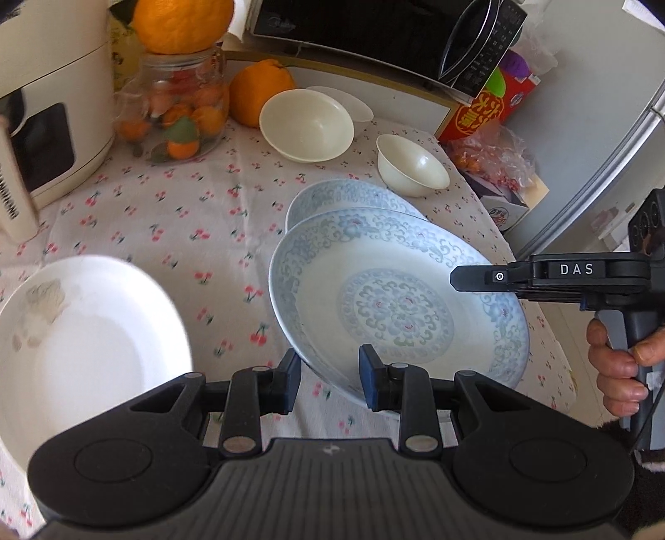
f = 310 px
Input: Distance of the white plate located at column 83, row 349 from the lens? A rough figure will do. Don't use digits.
Output: seventeen centimetres
Input: What depth would a depth sensor at the camera report for the point at column 168, row 364? A rough figure will do. Don't use digits.
Output: eighteen centimetres
Input: What's the camera depth reading for the cloth located at column 175, row 216? A rough figure will do. Don't use digits.
Output: twenty-six centimetres
Input: Of the point at column 319, row 403 and the point at column 542, row 143, is the latter farther from the camera?
Output: yes
Input: What is the depth value of the point at column 539, row 331? A rough figure will do. Don't use digits.
Output: thirty-five centimetres
Input: the camera and the point at column 330, row 515 more than 6.7 centimetres apart?
Output: no
Input: From where the camera is, is the point at column 525, row 494 the more distant one compared to the point at column 235, row 266?
Output: no
Input: how far the point at column 539, row 331 from the white plate located at column 83, row 349
A rough figure will do. Don't use digits.
Output: fifty centimetres
